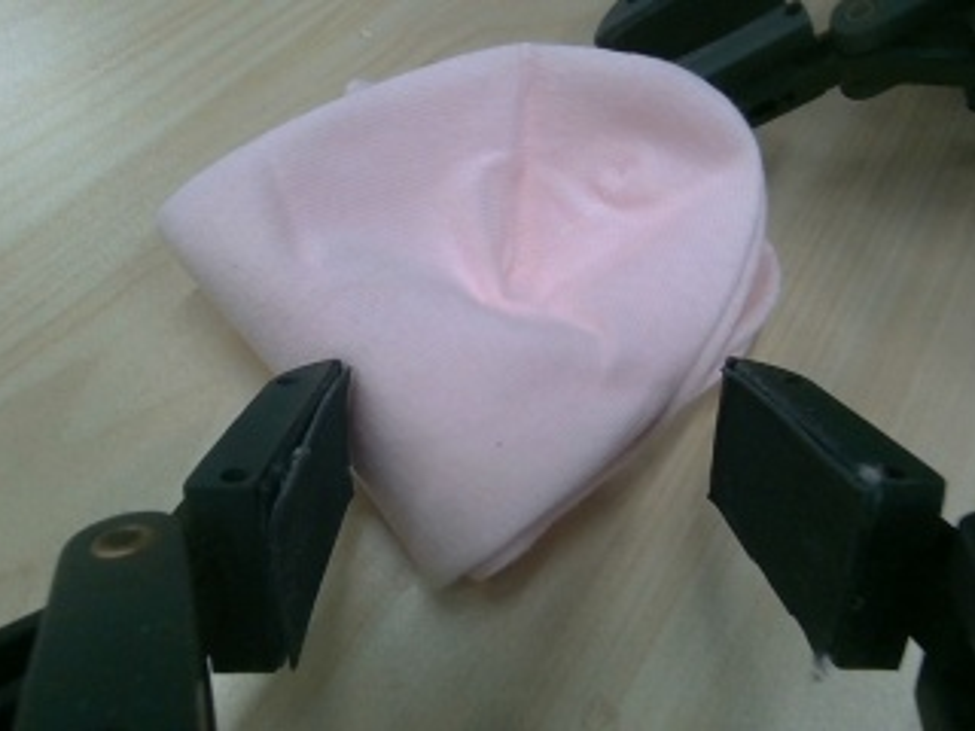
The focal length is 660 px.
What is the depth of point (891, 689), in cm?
11.0
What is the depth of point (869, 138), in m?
0.170
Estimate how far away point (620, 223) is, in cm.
12.3
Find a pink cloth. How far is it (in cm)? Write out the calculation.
Location: (485, 236)
Endpoints: (378, 82), (647, 428)
Span in the image = √((647 − 378)² + (428 − 82)²) = 438 px
Real span ≈ 7.6 cm
Depth = focal length × real span / span in the image = 660 × 7.6 / 438 = 11.5 cm
